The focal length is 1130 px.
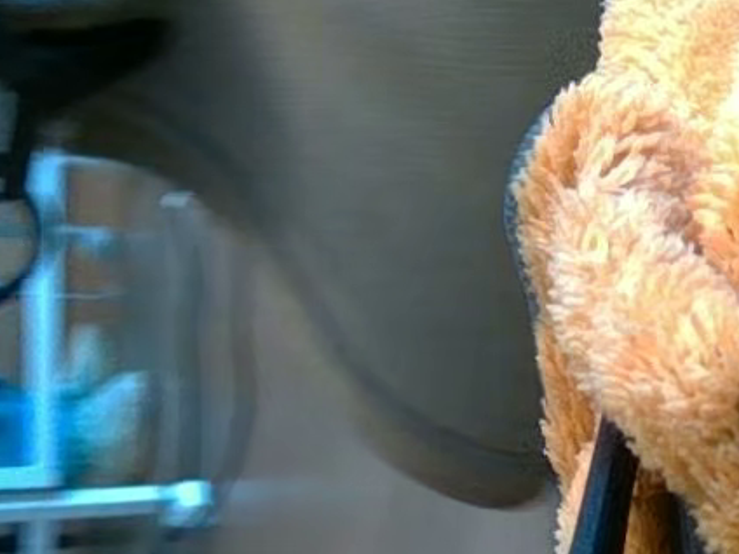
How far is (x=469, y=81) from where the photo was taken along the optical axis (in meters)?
0.340

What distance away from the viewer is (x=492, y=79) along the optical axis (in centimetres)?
34.1

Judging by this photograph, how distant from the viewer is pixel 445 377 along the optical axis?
0.407m

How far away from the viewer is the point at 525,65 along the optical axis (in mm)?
339

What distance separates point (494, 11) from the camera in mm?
330
